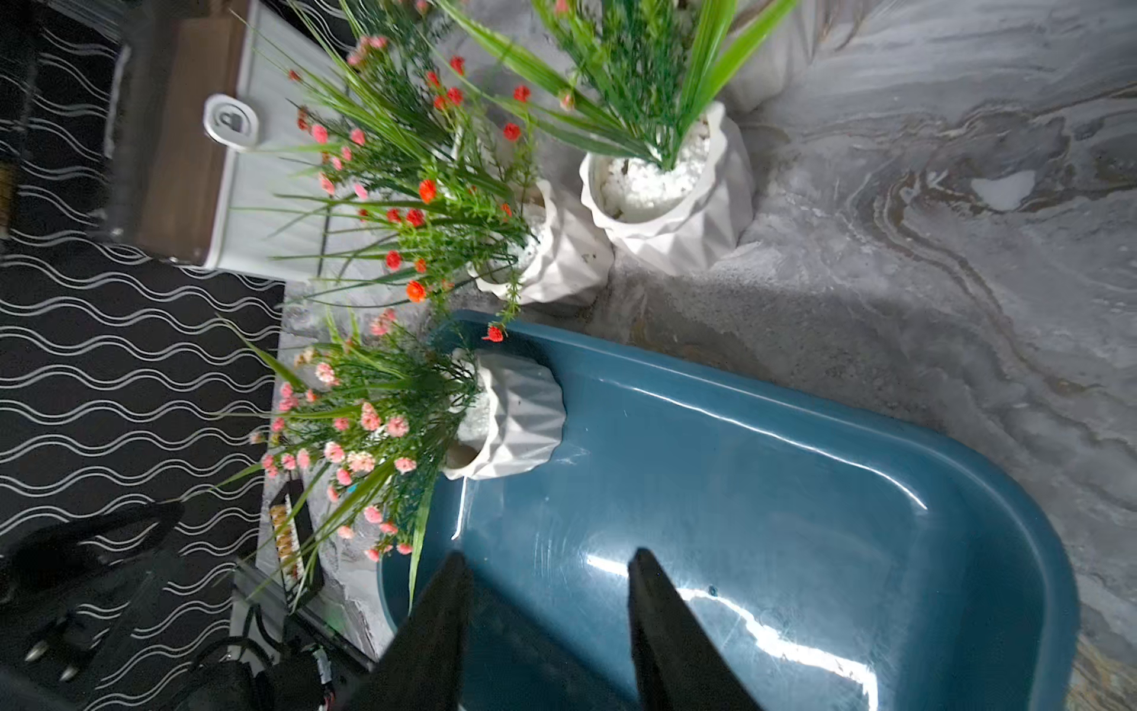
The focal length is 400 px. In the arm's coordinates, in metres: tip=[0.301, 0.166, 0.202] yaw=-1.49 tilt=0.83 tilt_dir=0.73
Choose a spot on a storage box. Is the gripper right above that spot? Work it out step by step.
Storage box: pixel (799, 492)
Going straight down, the gripper lands at: (721, 479)
Offset right in the image ~ 0.042 m
Offset up in the image ~ -0.003 m
Image right, in the arm's axes = (cos(yaw), sin(yaw)) = (cos(-1.49), sin(-1.49)) = (0.081, -0.997)
Image up, in the arm's axes = (-sin(yaw), cos(yaw)) = (0.997, 0.081)
Move = offset right * image right + offset up * image up = 0.042 * (0.081, -0.997) + (-0.003) * (0.997, 0.081) = (0.000, -0.042) m
Goal = tip + move = (0.301, 0.166) + (0.000, -0.042) = (0.301, 0.124) m
Distance to move = sqrt(0.000**2 + (-0.042)**2) = 0.042 m
Lined up (within 0.02 m)? 0.042 >= 0.02, so no
